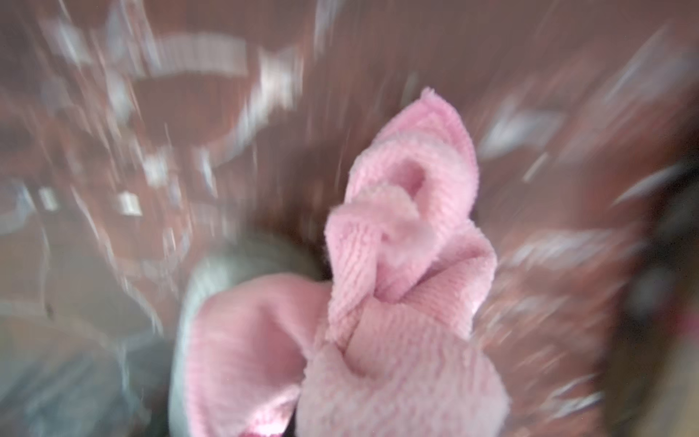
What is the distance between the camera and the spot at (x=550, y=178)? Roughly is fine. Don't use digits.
ten centimetres
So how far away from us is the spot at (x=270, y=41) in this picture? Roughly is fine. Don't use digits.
nine centimetres
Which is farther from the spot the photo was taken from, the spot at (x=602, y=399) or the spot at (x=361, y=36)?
the spot at (x=602, y=399)
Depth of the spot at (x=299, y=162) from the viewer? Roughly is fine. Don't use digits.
eleven centimetres
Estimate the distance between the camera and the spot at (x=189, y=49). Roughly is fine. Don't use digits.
ten centimetres
